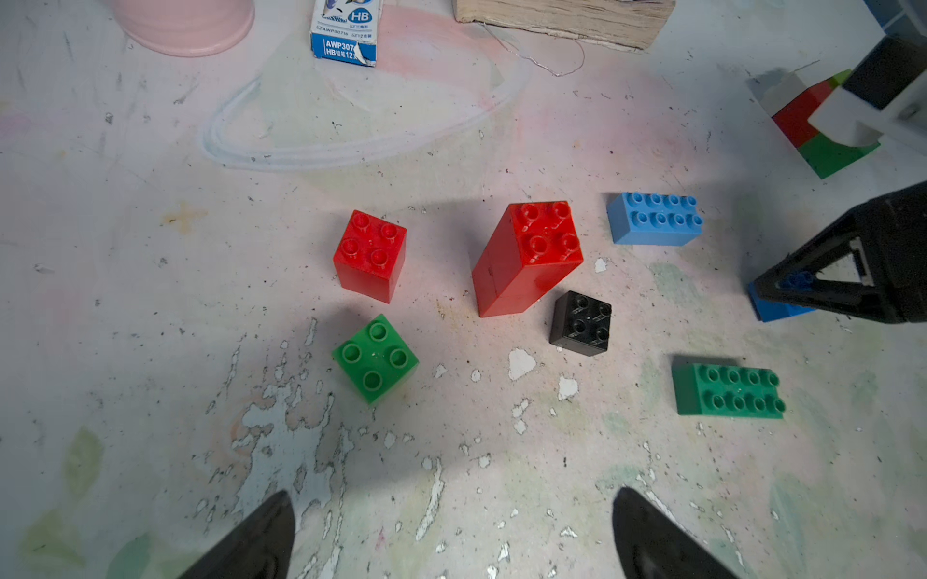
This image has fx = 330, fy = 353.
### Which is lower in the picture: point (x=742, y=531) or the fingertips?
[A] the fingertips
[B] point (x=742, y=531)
[B]

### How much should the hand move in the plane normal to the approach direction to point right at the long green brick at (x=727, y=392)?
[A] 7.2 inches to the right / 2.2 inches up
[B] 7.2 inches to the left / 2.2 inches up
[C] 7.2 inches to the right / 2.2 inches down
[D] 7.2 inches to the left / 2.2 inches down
[C]

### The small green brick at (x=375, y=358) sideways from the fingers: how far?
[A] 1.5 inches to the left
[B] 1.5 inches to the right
[A]

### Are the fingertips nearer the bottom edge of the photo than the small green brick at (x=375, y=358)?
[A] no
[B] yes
[B]

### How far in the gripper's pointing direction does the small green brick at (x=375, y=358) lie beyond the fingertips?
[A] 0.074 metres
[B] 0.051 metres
[A]

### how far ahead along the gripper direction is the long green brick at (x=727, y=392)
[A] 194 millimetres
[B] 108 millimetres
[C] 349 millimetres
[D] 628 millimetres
[B]

